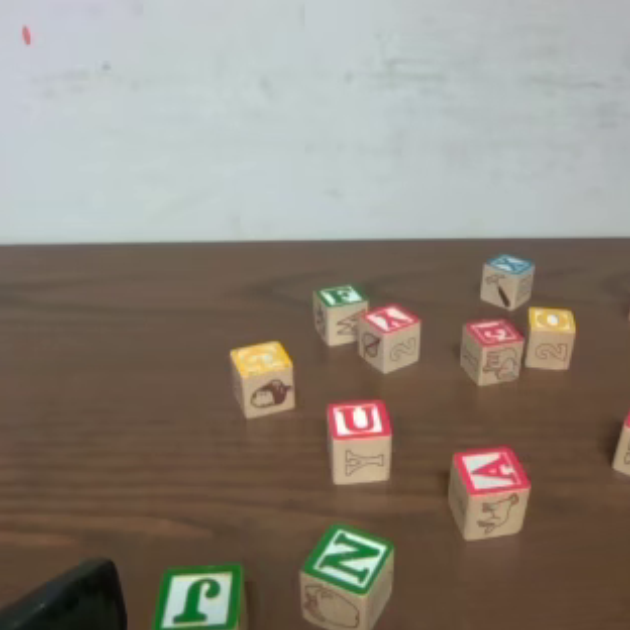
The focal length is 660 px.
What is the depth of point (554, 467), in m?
0.358
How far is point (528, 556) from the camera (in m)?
0.306
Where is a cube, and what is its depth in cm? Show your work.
Pixel: (489, 487)
Edges: (484, 451), (494, 535)
Span in pixels = sqrt((494 - 484)**2 + (535 - 451)**2) = 85 px
Real span ~ 4.0 cm
Distance = focal length * real span / span in pixels = 660 * 4.0 / 85 = 31.1 cm
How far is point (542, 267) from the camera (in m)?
0.576
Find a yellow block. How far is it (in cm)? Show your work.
Pixel: (261, 360)
Edges: (234, 364), (286, 354)
Span in pixels = sqrt((286 - 234)**2 + (364 - 354)**2) = 53 px
Real span ~ 3.0 cm
Distance = focal length * real span / span in pixels = 660 * 3.0 / 53 = 37.4 cm
